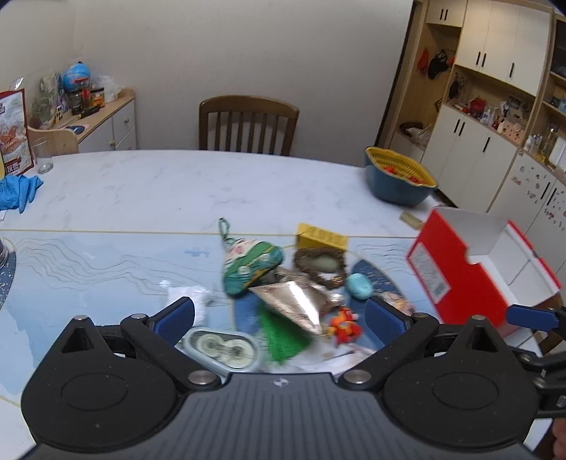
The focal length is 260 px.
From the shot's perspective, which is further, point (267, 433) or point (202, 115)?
point (202, 115)

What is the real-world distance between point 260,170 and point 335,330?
399mm

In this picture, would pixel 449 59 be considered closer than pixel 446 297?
No

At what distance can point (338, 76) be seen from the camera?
1124 mm

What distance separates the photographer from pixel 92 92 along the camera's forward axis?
0.749 meters

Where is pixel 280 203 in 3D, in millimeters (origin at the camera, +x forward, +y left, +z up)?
(491, 0, 59)

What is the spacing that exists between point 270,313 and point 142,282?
0.554 ft

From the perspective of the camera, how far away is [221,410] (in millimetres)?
47

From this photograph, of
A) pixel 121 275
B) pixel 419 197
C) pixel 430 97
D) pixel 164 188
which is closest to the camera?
pixel 121 275

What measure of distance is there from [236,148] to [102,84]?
73.3 cm

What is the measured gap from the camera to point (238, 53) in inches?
38.38

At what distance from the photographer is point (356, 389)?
0.182 ft

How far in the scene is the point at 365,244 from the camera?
44.1cm

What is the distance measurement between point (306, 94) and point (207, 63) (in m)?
0.502

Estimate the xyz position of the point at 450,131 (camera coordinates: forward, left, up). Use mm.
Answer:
(2007, -1628, 994)

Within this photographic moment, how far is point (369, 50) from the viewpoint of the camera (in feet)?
3.408

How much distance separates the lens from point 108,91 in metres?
0.828

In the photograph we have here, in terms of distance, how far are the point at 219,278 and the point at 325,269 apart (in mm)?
147

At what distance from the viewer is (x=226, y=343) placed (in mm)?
255

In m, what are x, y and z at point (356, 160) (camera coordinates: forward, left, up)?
(1.471, -0.443, 0.442)

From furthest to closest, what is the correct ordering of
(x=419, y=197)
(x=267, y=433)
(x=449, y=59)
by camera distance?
(x=449, y=59) → (x=419, y=197) → (x=267, y=433)

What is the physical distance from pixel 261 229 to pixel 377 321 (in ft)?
1.049

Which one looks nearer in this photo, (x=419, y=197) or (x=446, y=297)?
(x=446, y=297)
